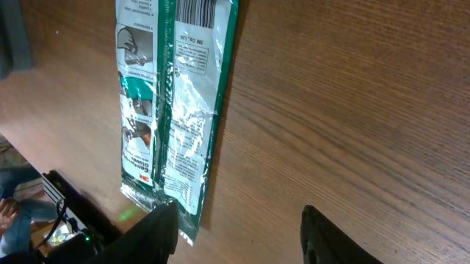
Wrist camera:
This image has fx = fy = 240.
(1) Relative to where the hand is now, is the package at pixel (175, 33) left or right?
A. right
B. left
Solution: B
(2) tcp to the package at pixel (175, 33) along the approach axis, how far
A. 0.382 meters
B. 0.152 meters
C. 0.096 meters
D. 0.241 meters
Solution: B
